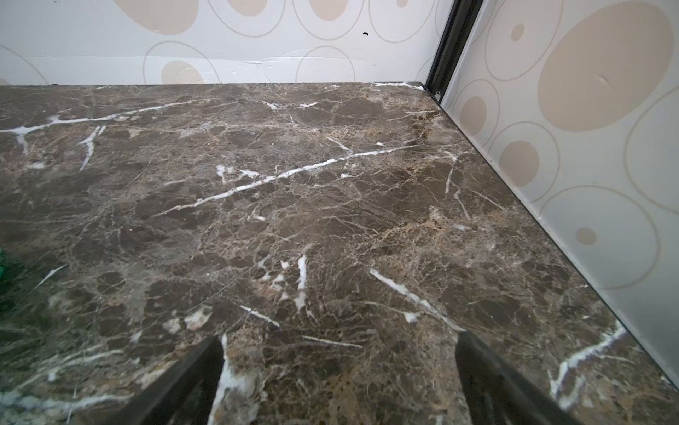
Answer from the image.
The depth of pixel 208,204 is 212 mm.
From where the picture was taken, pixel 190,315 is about 157 mm away.
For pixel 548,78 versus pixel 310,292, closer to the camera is pixel 310,292.
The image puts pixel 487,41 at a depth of 347 mm.
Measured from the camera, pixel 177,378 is 70 mm away.
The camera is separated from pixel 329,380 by 142 mm.
